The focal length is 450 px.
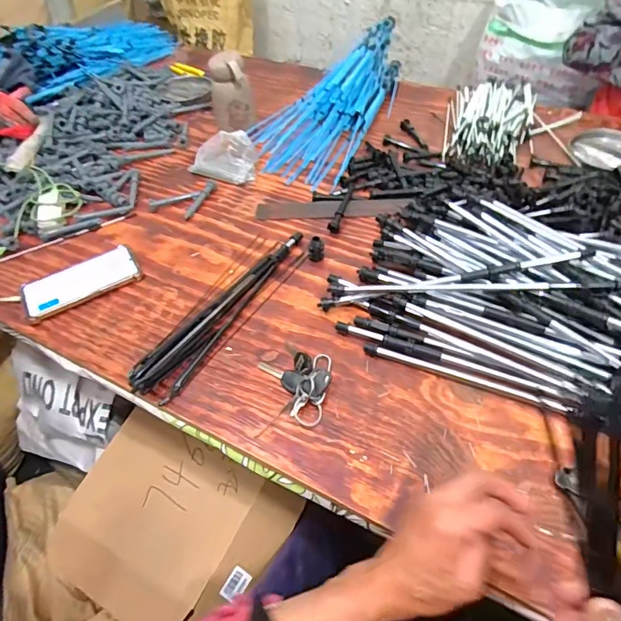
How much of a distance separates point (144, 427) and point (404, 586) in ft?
1.73

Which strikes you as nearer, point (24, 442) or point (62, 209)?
point (62, 209)

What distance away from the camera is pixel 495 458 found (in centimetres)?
46.7

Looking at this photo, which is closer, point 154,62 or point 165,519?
point 165,519

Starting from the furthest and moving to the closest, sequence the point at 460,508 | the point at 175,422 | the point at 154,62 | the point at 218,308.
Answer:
1. the point at 154,62
2. the point at 218,308
3. the point at 175,422
4. the point at 460,508

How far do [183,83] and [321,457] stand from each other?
93.5 cm

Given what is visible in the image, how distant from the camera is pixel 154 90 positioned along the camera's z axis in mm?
1011

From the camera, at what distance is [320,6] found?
1.71 meters

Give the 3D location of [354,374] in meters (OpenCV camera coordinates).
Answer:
(0.054, 0.078, 0.545)

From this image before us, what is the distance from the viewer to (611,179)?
0.70 meters

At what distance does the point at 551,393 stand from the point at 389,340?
187 mm

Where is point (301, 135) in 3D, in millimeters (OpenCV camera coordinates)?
(-16, -330, 839)

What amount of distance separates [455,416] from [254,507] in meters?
0.34

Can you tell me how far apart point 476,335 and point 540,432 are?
0.13 meters

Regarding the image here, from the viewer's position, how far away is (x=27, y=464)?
1145 millimetres

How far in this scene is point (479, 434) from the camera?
486mm

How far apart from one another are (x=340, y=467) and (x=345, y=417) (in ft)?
0.19

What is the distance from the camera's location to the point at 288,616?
0.35m

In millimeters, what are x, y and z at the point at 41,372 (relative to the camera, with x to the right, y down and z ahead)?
(-476, 110, 789)

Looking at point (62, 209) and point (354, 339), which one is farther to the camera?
point (62, 209)

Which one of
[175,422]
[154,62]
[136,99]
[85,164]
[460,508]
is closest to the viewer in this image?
[460,508]

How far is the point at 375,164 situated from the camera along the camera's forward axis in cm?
78.8

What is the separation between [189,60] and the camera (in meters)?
1.82
